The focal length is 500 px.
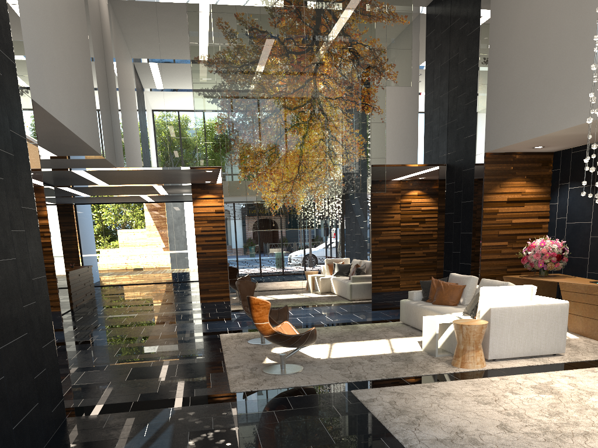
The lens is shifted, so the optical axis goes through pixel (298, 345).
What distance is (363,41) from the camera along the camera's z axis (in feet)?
26.8

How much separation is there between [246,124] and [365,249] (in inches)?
127

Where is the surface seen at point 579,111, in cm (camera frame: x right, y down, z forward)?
(353, -295, 635)

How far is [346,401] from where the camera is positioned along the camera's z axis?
15.8ft

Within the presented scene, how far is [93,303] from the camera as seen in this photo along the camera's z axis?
1306 cm

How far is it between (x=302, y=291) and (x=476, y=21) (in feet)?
17.8

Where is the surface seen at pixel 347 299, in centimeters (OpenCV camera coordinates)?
(97, -90, 998)

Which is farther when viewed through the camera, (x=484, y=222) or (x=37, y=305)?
(x=484, y=222)

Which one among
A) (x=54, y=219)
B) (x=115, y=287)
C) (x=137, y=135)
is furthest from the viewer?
(x=115, y=287)

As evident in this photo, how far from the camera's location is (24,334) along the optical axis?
3759 millimetres

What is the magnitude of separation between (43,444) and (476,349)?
4471 millimetres

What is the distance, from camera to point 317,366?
19.9 feet

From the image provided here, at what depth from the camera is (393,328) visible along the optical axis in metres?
8.27

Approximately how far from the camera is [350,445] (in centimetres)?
383

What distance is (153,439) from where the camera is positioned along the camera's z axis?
4.07 metres

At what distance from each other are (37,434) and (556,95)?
7.34m

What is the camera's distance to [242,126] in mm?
8093

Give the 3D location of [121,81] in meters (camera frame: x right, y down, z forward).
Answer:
(-2.98, -4.42, 8.45)

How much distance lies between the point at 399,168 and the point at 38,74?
7253mm

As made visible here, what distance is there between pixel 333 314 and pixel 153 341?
363cm

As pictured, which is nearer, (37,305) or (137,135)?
(37,305)

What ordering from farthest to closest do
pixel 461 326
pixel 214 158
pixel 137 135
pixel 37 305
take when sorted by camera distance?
1. pixel 137 135
2. pixel 214 158
3. pixel 461 326
4. pixel 37 305

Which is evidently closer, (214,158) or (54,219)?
(214,158)
